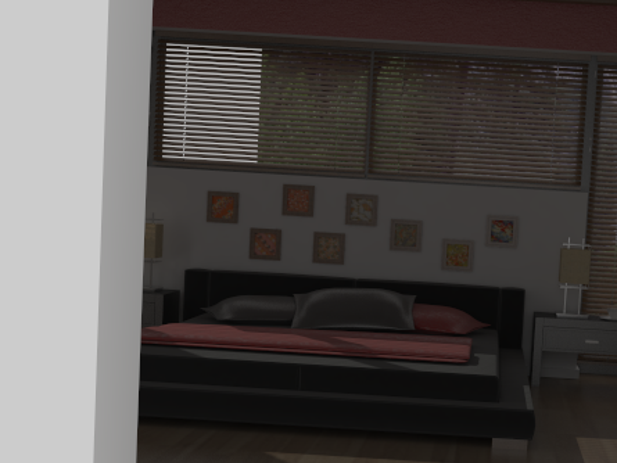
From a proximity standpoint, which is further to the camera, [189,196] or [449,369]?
[189,196]

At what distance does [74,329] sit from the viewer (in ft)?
5.45

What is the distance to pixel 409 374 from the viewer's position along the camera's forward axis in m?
5.61

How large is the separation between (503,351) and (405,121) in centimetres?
170

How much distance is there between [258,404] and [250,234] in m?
2.59

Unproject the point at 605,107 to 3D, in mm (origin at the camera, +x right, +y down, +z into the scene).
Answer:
(1954, -825, 8013)

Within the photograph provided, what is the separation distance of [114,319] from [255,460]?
3387 mm

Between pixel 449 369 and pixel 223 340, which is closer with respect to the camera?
pixel 449 369

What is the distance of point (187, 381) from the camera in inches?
227

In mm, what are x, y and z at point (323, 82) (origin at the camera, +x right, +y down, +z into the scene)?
(109, -978, 8230)

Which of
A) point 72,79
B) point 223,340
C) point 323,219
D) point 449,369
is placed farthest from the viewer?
point 323,219

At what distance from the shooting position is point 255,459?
198 inches

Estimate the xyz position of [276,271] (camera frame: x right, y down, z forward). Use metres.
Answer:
(-0.20, 0.26, 8.02)

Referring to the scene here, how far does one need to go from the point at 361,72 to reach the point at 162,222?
1620mm

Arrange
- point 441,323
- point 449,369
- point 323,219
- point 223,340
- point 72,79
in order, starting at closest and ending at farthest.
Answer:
point 72,79
point 449,369
point 223,340
point 441,323
point 323,219

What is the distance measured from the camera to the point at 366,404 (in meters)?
5.49

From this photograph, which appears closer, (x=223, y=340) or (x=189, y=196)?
(x=223, y=340)

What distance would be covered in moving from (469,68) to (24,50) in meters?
6.64

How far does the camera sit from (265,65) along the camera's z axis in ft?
27.4

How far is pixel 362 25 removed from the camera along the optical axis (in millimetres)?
8002

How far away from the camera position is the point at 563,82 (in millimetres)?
8048

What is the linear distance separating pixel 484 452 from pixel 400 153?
3199mm

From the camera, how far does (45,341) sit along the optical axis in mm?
1669
